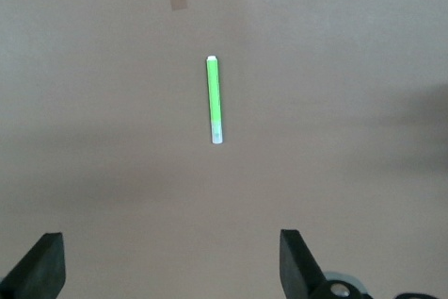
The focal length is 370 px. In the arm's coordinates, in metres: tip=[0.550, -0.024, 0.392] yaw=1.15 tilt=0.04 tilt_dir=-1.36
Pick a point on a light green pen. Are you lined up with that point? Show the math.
Light green pen: at (211, 61)
Going straight down, the gripper lands at: (199, 110)
Gap right in the image ≈ 0.019 m
Gap up in the image ≈ 0.074 m
Image right, in the arm's axes = (cos(yaw), sin(yaw)) = (cos(1.15), sin(1.15)) = (0.408, 0.913)
Image up, in the arm's axes = (-sin(yaw), cos(yaw)) = (-0.913, 0.408)
Move = gap right · image right + gap up · image up = 0.019 · (0.408, 0.913) + 0.074 · (-0.913, 0.408) = (-0.060, 0.048) m
Goal = tip + move = (0.550, -0.024) + (-0.060, 0.048) = (0.490, 0.024) m
Length of the move = √((-0.060)² + 0.048²) = 0.077 m
Lined up (within 0.02 m)? 0.077 ≥ 0.02, so no
